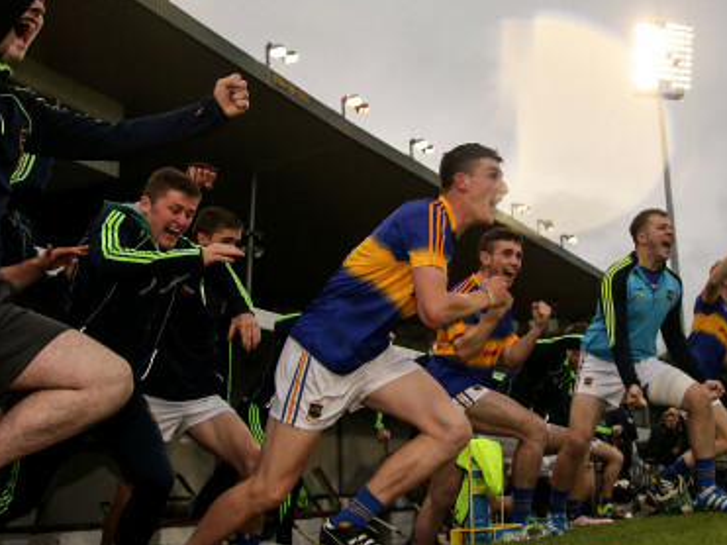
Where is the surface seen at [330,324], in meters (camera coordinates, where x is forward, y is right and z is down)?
(4.06, -0.17, 0.26)

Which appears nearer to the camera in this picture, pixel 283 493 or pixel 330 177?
pixel 283 493

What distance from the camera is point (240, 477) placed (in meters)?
5.13

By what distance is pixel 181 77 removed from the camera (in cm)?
1661

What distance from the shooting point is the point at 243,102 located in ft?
10.9

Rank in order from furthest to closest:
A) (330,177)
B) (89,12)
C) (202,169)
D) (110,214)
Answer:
1. (330,177)
2. (89,12)
3. (202,169)
4. (110,214)

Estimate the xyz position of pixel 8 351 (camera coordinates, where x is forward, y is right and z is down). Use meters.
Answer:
(2.62, -1.16, 0.26)

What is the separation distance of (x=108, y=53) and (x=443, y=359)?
1196 cm

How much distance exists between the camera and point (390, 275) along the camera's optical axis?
4.22 meters

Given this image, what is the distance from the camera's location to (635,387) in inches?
242

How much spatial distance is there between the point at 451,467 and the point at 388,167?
1553cm

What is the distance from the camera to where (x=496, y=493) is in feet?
22.1

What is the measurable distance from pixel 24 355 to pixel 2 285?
324 millimetres

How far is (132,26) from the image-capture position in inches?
573

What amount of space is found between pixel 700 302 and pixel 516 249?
9.78 feet

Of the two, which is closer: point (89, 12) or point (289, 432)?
point (289, 432)

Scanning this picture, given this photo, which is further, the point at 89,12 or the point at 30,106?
the point at 89,12

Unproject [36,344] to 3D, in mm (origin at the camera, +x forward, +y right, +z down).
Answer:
(2678, -1089, 238)

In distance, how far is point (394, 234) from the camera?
422 centimetres

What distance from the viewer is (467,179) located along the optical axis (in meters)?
4.63

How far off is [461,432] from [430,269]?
2.86ft

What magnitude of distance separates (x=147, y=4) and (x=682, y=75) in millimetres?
23578

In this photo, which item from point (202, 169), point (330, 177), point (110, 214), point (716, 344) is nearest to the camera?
point (110, 214)
